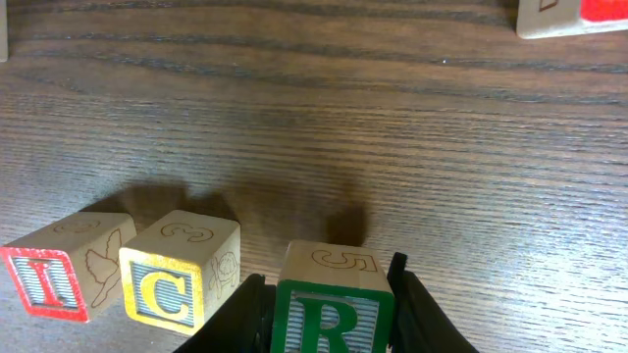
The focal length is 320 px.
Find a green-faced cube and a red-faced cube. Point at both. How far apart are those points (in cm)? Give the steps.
Green-faced cube: at (335, 308), depth: about 7.8 cm
Red-faced cube: at (60, 260), depth: about 10.8 cm
Difference across the image: about 9.2 cm
Depth difference = 10.8 - 7.8 = 3.0 cm
Distance = sqrt(difference across the image^2 + depth difference^2) = sqrt(9.2^2 + 3.0^2) = 9.7 cm
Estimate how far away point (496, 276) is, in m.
0.11
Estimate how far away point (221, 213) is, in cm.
12.4
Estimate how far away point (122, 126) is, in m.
0.12
